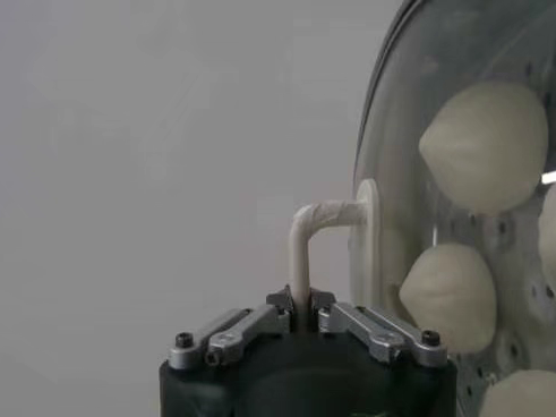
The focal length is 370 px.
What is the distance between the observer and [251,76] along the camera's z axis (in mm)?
575

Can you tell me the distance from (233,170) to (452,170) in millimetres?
355

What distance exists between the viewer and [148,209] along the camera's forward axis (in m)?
0.523

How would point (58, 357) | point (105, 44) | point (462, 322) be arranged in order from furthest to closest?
point (105, 44) > point (58, 357) > point (462, 322)

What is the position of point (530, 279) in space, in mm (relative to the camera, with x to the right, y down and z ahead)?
(156, 44, 228)

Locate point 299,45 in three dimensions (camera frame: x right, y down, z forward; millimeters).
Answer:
(34, -257, 589)

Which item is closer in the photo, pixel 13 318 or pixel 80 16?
pixel 13 318

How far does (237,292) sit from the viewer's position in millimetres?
515

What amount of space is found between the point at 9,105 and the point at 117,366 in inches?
15.77

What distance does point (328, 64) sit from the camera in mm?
585

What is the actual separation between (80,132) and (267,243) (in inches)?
12.23

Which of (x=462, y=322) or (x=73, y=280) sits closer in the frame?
(x=462, y=322)

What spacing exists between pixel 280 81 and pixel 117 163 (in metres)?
0.272

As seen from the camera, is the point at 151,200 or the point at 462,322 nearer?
the point at 462,322

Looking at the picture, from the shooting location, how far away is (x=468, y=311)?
0.740ft

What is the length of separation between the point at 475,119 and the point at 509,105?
1.23 inches

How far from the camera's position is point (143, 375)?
0.483 metres

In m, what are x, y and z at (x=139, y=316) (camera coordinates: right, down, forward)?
(-0.184, 0.144, 0.494)

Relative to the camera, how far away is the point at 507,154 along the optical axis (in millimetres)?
210

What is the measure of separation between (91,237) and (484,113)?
484 mm

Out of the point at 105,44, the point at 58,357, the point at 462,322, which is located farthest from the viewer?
the point at 105,44

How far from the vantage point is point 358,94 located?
57.8 cm

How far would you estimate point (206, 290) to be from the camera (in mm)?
512
